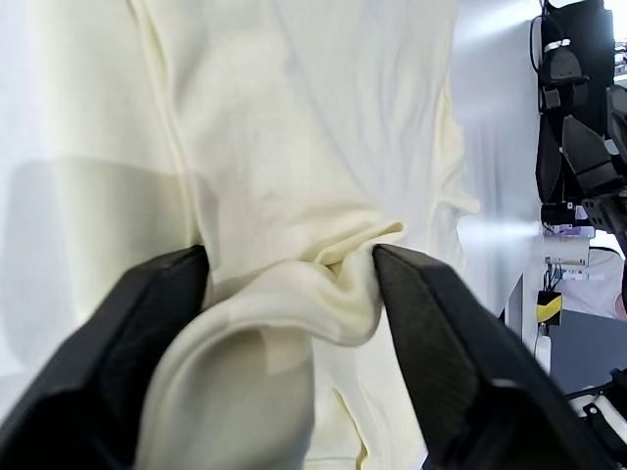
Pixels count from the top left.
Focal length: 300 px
How far does the camera sit from the spot at (236, 196)?
1. 9.4 cm
2. 20.6 cm
=> 1
How far away from the viewer does the spot at (380, 148) sit?
1. 32.7 cm
2. 115.3 cm
3. 17.4 cm
4. 61.4 cm
=> 3
Quick one: depth of the spot at (378, 137)?
1. 31.4 cm
2. 17.1 cm
=> 2
Please compute the straight-line distance between the spot at (72, 243) and the spot at (380, 148).
1. 3.5 cm
2. 15.2 cm
3. 7.3 cm
=> 2
Quick one: how much further out is the spot at (430, 104) than the spot at (172, 83)?
1. 13.8 cm
2. 28.9 cm
=> 1
What is the distance between the camera and the spot at (72, 243)?
1. 3.5 cm
2. 7.6 cm
3. 16.4 cm
4. 1.6 cm
=> 2
